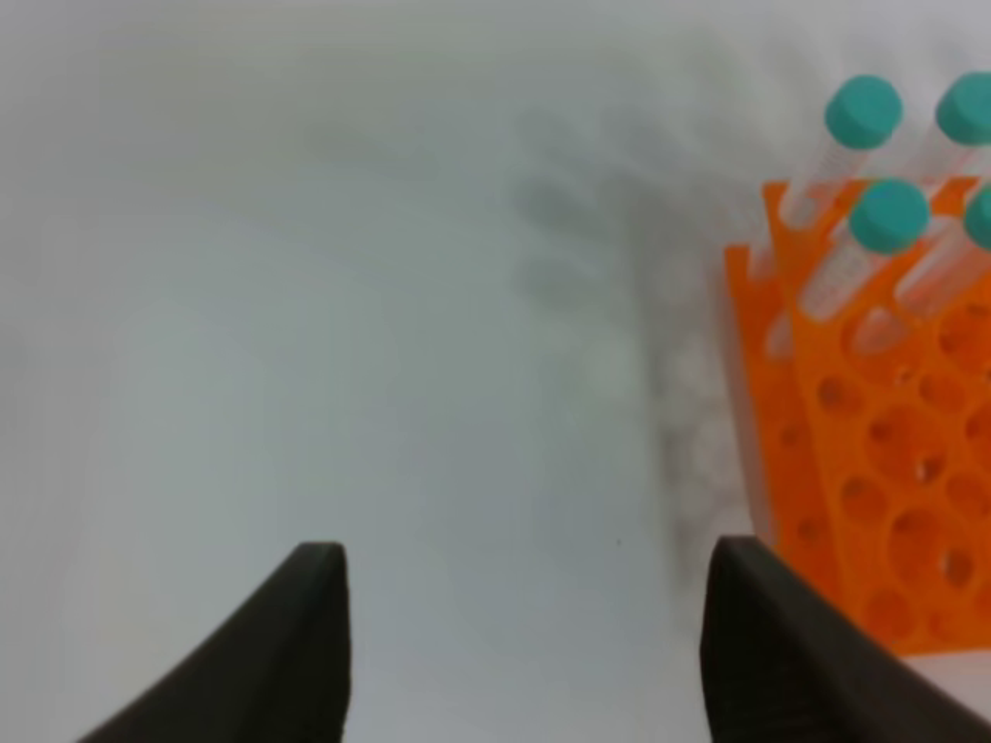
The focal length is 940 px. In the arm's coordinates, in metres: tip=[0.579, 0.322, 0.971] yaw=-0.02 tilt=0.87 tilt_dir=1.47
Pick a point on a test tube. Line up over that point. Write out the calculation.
Test tube: pixel (931, 294)
Going straight down, the gripper lands: below the picture
Gap right in the picture ≈ 0.164 m
Gap up in the picture ≈ 0.146 m
Picture right, in the arm's axes = (cos(yaw), sin(yaw)) = (cos(-0.02), sin(-0.02)) = (1.000, -0.020)
Picture up, in the arm's axes = (-sin(yaw), cos(yaw)) = (0.020, 1.000)
Move = gap right * picture right + gap up * picture up = 0.164 * (1.000, -0.020) + 0.146 * (0.020, 1.000) = (0.167, 0.143) m
Target = tip + move = (0.579, 0.322) + (0.167, 0.143) = (0.746, 0.465) m
Length of the move = sqrt(0.167^2 + 0.143^2) = 0.220 m
Lined up to begin with (within 0.02 m)? 0.220 >= 0.02, so no
